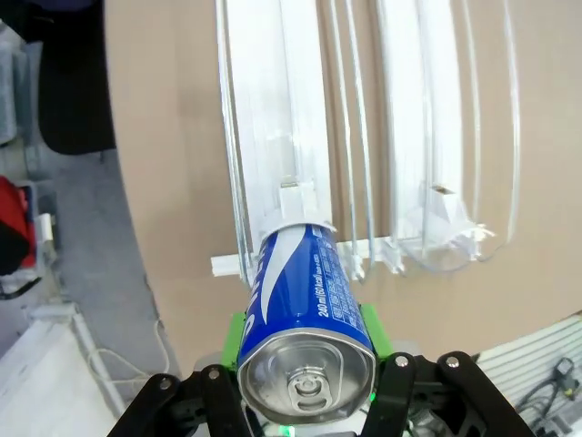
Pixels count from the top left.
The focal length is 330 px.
As far as I can tell, the blue can near (304,314) is 11 centimeters from the camera.
The point at (522,289) lies at roughly 32 centimeters from the camera.
From the viewpoint of this photo, the point at (115,168) is 109 centimeters away.
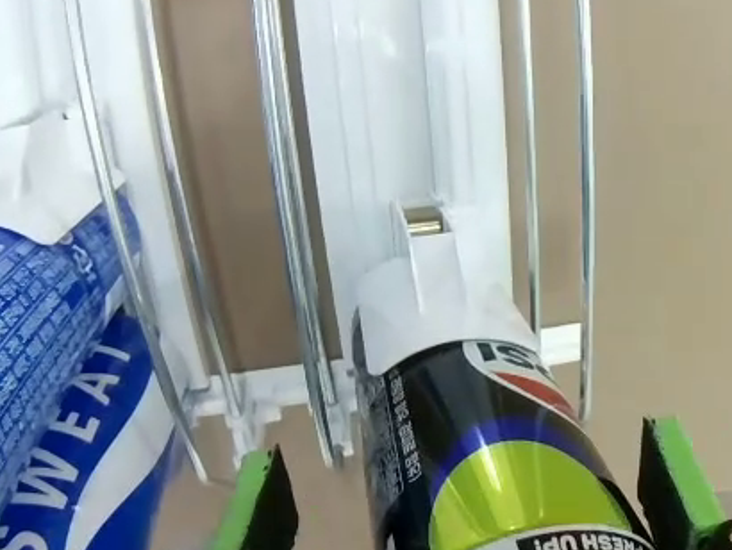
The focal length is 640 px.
As far as I can tell, the point at (559,197) is 23 centimeters from the camera.
The dark can near (452,415) lies at roughly 14 centimeters from the camera.
From the viewpoint of this photo, the point at (291,106) is 21 centimeters away.
